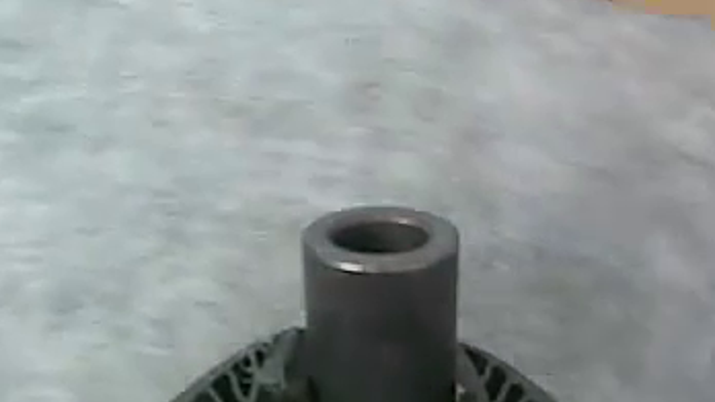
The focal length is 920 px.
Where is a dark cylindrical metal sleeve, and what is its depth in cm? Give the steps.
Position in the image: (381, 349)
Endpoints: (300, 363), (455, 363)
Apparent span = 455 - 300 = 155 px
True span: about 2.1 cm
Depth = focal length * true span / apparent span = 920 * 2.1 / 155 = 12.5 cm
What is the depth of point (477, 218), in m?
0.261
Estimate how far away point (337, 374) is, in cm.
12.2
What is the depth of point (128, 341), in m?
0.258
